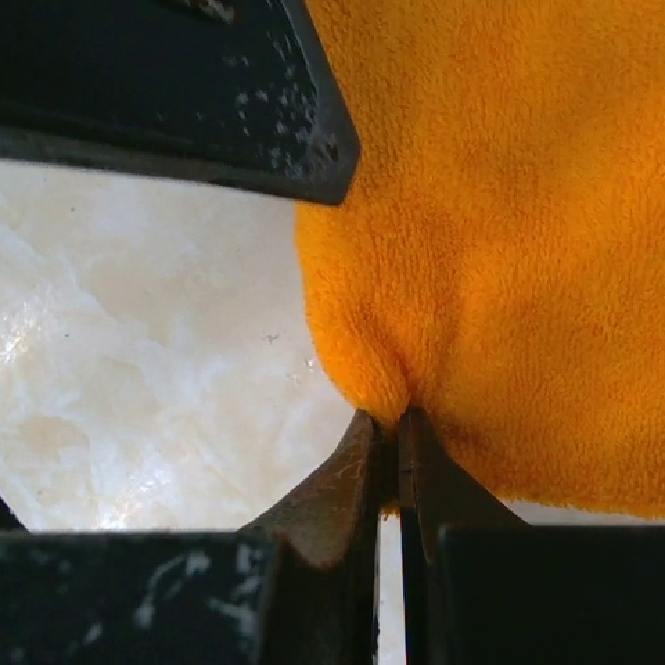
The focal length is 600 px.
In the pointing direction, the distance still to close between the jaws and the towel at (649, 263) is 1.6 cm.
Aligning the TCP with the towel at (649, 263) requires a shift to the right.
